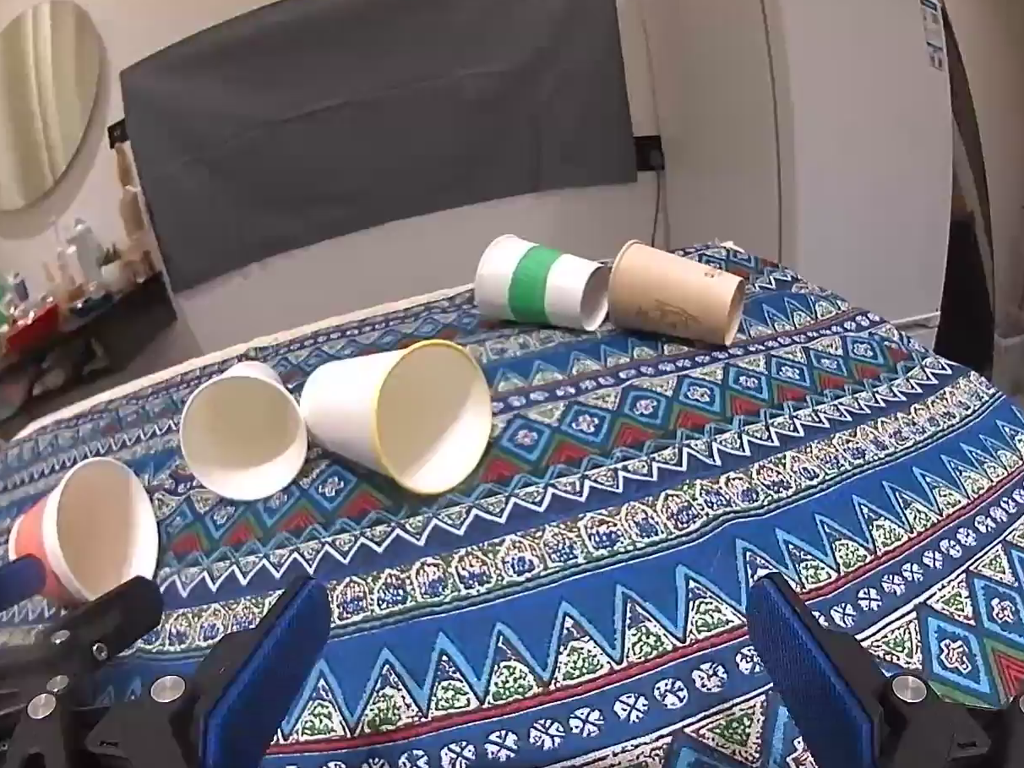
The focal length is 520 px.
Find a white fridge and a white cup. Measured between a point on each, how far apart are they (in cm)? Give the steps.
White fridge: at (797, 70), depth ≈ 57.8 cm
White cup: at (408, 414), depth ≈ 25.9 cm
Gap across the image ≈ 72.7 cm
Depth gap = 57.8 - 25.9 = 31.9 cm
Total distance = √(gap across the image² + depth gap²) = √(72.7² + 31.9²) = 79.4 cm
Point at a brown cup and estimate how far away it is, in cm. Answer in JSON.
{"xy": [657, 291], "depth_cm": 34.2}
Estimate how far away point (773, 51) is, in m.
0.59
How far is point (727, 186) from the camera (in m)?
0.89
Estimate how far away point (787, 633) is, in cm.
9.0
